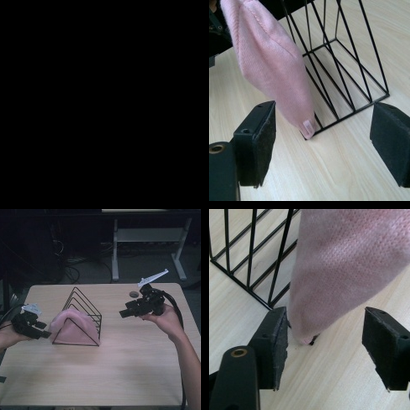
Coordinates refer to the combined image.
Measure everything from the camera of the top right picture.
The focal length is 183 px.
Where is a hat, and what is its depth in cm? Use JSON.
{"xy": [271, 71], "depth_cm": 21.2}
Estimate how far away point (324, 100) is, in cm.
33.8
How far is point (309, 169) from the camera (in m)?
0.278
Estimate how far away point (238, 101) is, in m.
0.397
